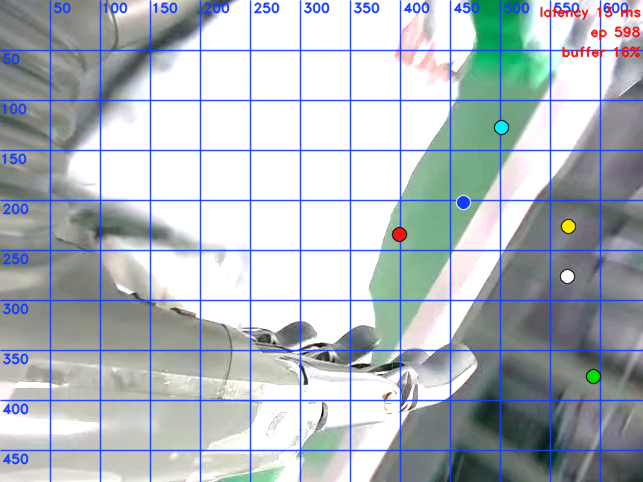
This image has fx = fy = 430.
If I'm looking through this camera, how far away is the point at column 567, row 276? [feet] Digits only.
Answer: 8.7
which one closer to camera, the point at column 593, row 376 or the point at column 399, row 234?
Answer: point at column 399, row 234
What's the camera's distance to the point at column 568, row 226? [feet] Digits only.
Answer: 9.1
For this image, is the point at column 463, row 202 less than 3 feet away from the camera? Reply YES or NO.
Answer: YES
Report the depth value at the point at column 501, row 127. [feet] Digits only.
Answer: 2.2
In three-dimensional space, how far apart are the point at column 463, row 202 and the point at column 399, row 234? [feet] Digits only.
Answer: 0.5
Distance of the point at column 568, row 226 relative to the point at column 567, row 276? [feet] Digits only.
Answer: 1.2
